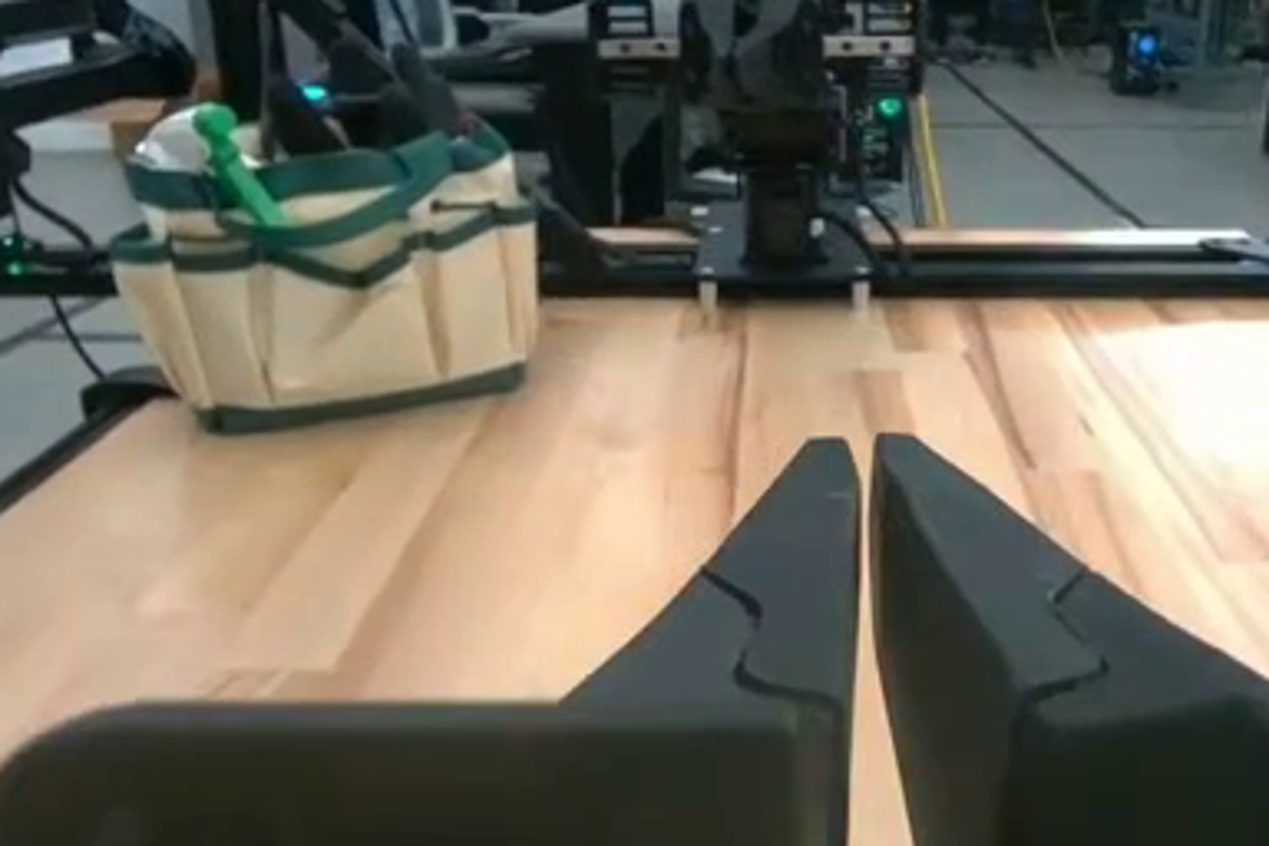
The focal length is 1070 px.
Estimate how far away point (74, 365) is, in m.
2.768
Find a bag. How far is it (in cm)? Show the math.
Position in the image: (348, 312)
Opposite edges: (127, 303), (532, 265)
Size in pixels = √((532 − 127)² + (303 − 265)²) = 407 px
True size ≈ 19.8 cm
Distance = focal length × true size ÷ size in pixels = 1070 × 19.8 ÷ 407 = 52.1 cm
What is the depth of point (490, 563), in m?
0.440
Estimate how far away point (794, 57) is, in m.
0.553
